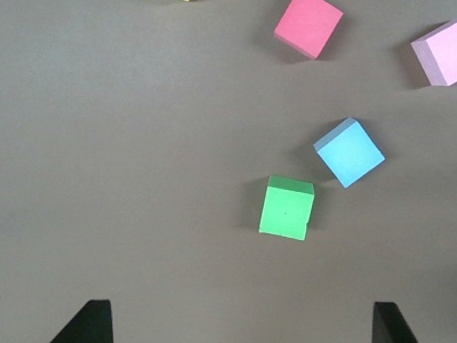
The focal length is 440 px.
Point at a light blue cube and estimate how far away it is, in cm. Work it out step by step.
Location: (346, 149)
Endpoints: (332, 130), (365, 173)
Apparent size = sqrt((365 - 332)^2 + (173 - 130)^2) = 54 px
Physical size: about 6.7 cm
Depth = focal length * physical size / apparent size = 440 * 6.7 / 54 = 54.6 cm
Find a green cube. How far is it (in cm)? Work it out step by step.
Location: (290, 198)
Endpoints: (263, 203), (309, 212)
Apparent size = sqrt((309 - 263)^2 + (212 - 203)^2) = 47 px
Physical size: about 5.9 cm
Depth = focal length * physical size / apparent size = 440 * 5.9 / 47 = 55.2 cm
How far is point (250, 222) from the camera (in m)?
0.625
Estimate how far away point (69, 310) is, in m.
0.657
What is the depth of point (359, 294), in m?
0.642
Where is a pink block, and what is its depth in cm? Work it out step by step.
Location: (307, 23)
Endpoints: (285, 9), (329, 36)
Apparent size = sqrt((329 - 285)^2 + (36 - 9)^2) = 52 px
Physical size: about 6.0 cm
Depth = focal length * physical size / apparent size = 440 * 6.0 / 52 = 50.8 cm
